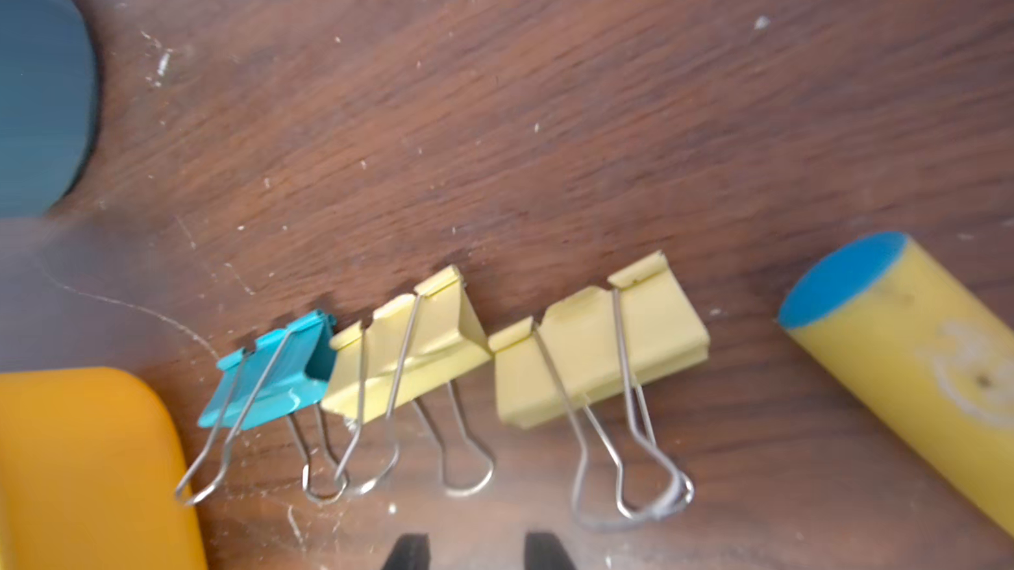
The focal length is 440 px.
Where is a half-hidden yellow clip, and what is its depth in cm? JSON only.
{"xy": [616, 337], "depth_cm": 10.2}
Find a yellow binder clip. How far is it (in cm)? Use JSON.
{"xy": [421, 345], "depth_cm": 12.3}
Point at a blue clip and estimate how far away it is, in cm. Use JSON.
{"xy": [296, 385], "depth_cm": 13.6}
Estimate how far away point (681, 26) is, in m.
0.110
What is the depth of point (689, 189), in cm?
11.0
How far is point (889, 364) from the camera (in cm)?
7.7
